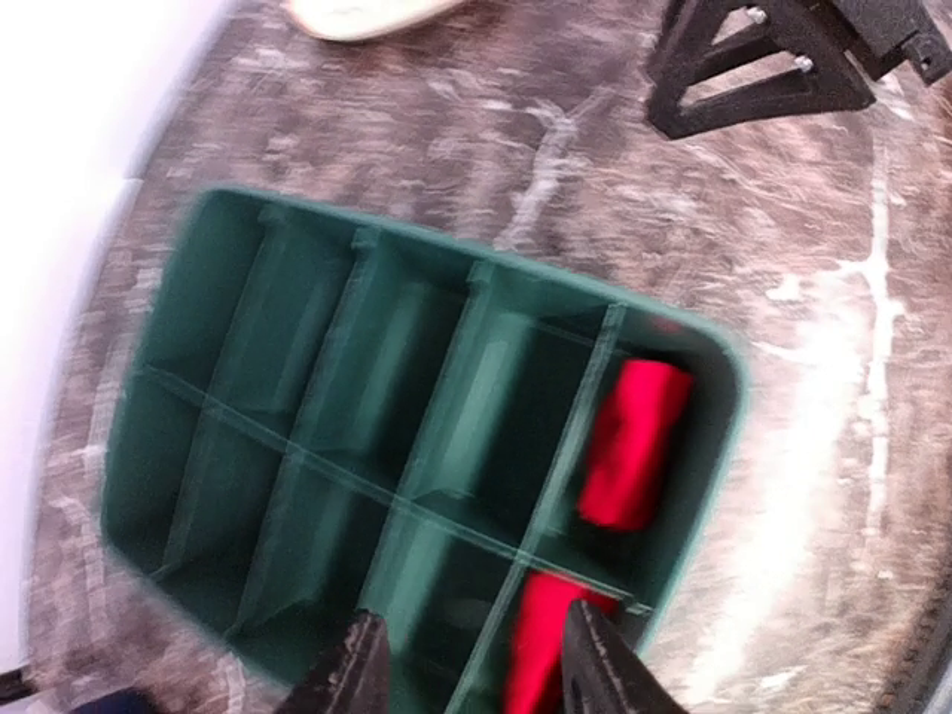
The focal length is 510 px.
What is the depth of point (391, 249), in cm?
24.9
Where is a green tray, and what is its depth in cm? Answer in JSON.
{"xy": [365, 394], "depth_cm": 29.1}
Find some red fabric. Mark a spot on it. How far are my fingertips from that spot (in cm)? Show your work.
Where the fingertips would meet: pixel (474, 625), depth ≈ 9.0 cm
Red fabric: pixel (643, 408), depth ≈ 23.0 cm
Ahead = object depth - fingertip depth = 23.0 - 9.0 = 14.0 cm
Right of the fingertips ≈ 8.2 cm
Down from the fingertips ≈ -2.9 cm
Total distance = sqrt(ahead^2 + right^2 + down^2) = sqrt(14.0^2 + 8.2^2 + (-2.9)^2) = 16.5 cm
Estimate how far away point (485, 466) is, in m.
0.28
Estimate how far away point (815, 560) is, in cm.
22.9
